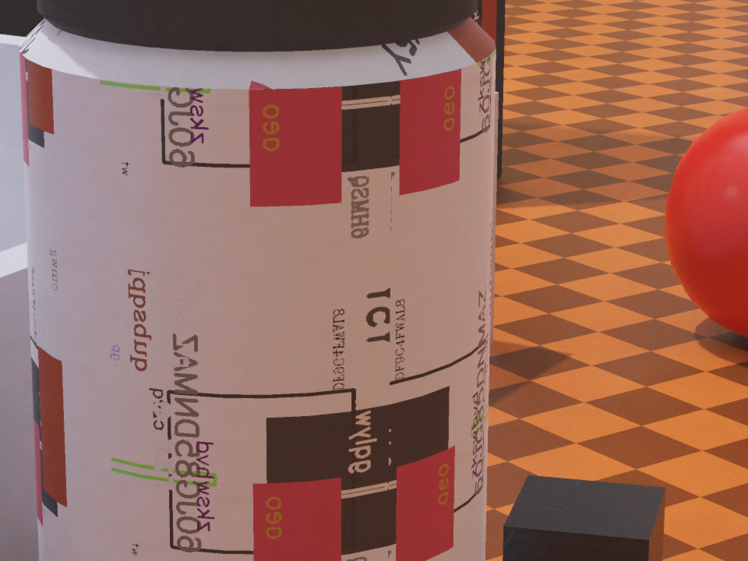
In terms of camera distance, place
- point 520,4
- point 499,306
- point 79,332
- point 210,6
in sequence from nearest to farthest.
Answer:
point 210,6 → point 79,332 → point 499,306 → point 520,4

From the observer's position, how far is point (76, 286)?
387 mm

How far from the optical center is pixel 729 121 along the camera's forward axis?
2.111ft

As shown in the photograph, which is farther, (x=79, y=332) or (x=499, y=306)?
(x=499, y=306)

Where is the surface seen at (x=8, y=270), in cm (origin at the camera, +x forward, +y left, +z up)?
(45.4, 7.4, 0.2)

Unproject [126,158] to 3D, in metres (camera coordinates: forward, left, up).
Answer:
(0.373, 0.041, 0.020)

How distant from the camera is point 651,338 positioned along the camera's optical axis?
661 millimetres

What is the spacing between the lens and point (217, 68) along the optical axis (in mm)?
367

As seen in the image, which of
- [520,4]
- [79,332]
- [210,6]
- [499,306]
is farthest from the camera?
[520,4]

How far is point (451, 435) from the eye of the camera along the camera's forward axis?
1.316 ft

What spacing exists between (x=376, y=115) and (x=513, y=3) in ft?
2.94

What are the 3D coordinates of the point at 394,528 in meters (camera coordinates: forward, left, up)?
(0.395, -0.004, -0.044)

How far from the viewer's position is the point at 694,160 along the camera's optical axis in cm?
64.1

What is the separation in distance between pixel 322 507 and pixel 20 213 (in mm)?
351

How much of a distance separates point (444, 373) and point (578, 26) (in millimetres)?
808

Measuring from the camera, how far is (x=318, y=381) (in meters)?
0.38

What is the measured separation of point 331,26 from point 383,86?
13 millimetres

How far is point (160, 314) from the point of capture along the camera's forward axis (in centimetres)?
37.9

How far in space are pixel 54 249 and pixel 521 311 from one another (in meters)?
0.31

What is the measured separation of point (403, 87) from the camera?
374mm

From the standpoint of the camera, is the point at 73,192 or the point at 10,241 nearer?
the point at 73,192

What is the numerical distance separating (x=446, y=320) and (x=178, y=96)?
0.210ft
